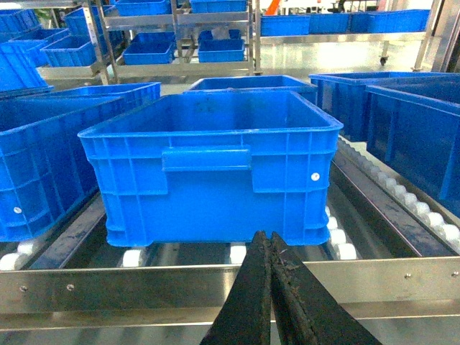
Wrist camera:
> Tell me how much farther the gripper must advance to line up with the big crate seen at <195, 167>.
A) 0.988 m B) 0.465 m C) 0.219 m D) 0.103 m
C
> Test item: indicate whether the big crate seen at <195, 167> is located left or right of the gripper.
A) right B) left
B
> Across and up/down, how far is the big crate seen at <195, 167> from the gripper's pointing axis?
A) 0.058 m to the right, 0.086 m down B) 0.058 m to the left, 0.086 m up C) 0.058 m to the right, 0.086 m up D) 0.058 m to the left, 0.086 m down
D
